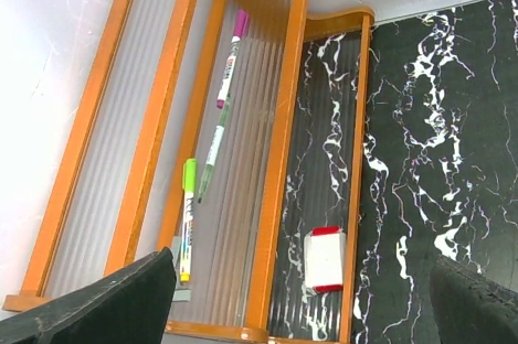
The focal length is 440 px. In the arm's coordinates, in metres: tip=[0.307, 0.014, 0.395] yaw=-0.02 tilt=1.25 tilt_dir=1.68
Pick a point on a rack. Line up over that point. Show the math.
Rack: at (240, 303)
Where the gripper would land: (424, 332)
Offset right in the image ≈ -0.165 m
Offset up in the image ≈ 0.022 m
Image right, in the arm's axes = (cos(yaw), sin(yaw)) = (cos(-0.02), sin(-0.02)) = (1.000, -0.020)
Image up, in the arm's axes = (-sin(yaw), cos(yaw)) = (0.020, 1.000)
Move = offset right × image right + offset up × image up = -0.165 × (1.000, -0.020) + 0.022 × (0.020, 1.000) = (-0.165, 0.025) m
New position = tip + move = (0.307, 0.014) + (-0.165, 0.025) = (0.142, 0.039) m
Distance to move = √((-0.165)² + 0.025²) = 0.167 m
Lined up to begin with (within 0.02 m)? 0.167 ≥ 0.02, so no
